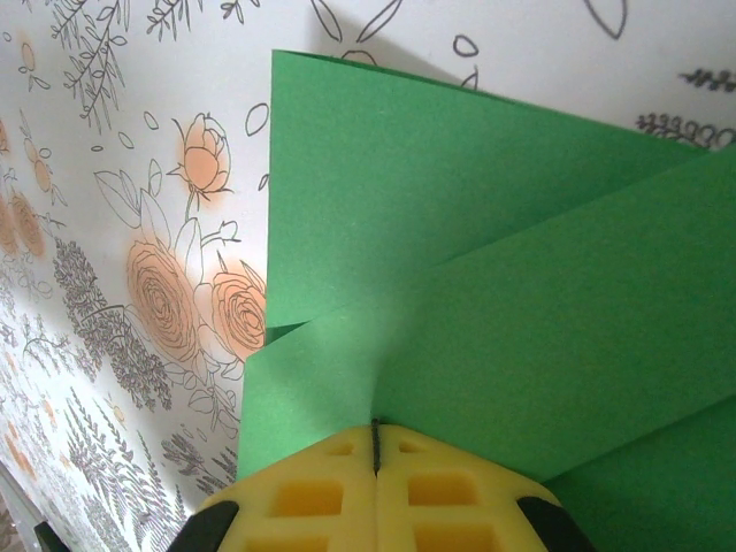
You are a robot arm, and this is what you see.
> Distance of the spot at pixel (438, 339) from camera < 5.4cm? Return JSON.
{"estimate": false}
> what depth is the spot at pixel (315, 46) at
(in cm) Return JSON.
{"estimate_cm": 7.3}
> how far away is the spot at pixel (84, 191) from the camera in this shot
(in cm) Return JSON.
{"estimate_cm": 14.6}
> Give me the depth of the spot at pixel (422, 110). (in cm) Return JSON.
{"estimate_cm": 6.4}
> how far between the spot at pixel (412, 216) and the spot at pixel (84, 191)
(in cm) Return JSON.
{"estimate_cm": 12.7}
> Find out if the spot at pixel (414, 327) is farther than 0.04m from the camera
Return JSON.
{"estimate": true}
